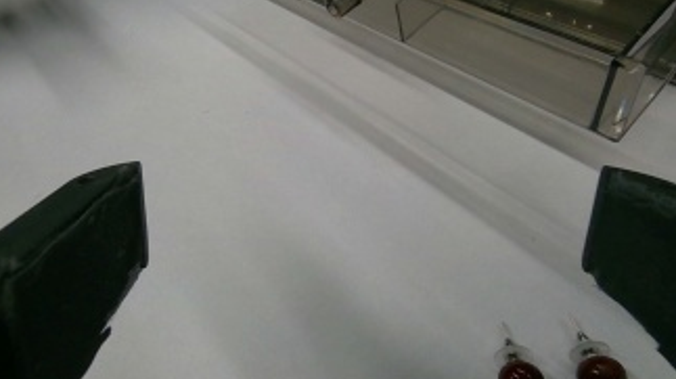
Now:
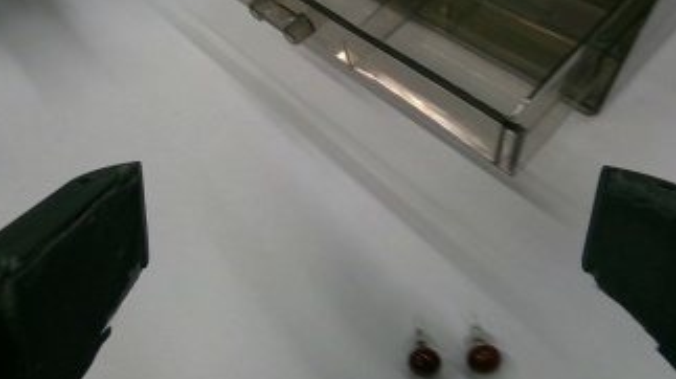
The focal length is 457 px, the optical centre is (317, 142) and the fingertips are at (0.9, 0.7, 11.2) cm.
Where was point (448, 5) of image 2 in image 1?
out of view
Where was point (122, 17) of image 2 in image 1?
[149, 26]
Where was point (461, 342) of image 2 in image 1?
[564, 354]
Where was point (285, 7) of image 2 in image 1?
out of view
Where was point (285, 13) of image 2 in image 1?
out of view
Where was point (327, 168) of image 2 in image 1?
[376, 160]
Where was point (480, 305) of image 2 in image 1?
[582, 308]
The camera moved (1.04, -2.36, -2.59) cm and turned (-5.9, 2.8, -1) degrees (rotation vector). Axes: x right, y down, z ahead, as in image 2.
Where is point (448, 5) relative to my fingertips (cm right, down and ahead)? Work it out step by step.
In image 1: out of view, so can't triangulate
Depth by eye: about 22.0 cm
Right of the camera = (x - centre x) * depth / focal length = (448 - 317) * 22.0 / 457 = 6.3 cm
Down from the camera = (y - centre y) * depth / focal length = (5 - 142) * 22.0 / 457 = -6.6 cm
Offset = (right, down, depth) - fingertips = (6.3, -6.6, 22.0) - (0.9, 0.7, 11.2) = (5.4, -7.3, 10.8) cm
Between the fingers? no
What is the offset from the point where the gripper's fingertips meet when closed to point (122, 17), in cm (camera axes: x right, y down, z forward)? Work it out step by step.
In image 1: (149, 26)
Lens distortion: small
With the camera's turn undone = (149, 26) rotated by (5.9, -2.8, 1) degrees = (120, -32)
Disparity in y = -32 - 17 = -49 px
Pixels from centre = -32 - 142 = -174 px
Depth = (focal length * move down - pixels from centre * move ahead) / disparity = (457 * (-2.36) - (-174) * (-2.59)) / (-49) = (-1078.52 - 450.66) / (-49) = -1529.18 / (-49) = 31.2 cm
Right of the camera = (x - centre x) * depth / focal length = (122 - 317) * 31.2 / 457 = -13.3 cm
Down from the camera = (y - centre y) * depth / focal length = (17 - 142) * 31.2 / 457 = -8.5 cm
Offset = (right, down, depth) - fingertips = (-13.3, -8.5, 31.2) - (0.9, 0.7, 11.2) = (-14.2, -9.2, 20.0) cm
Between the fingers? no
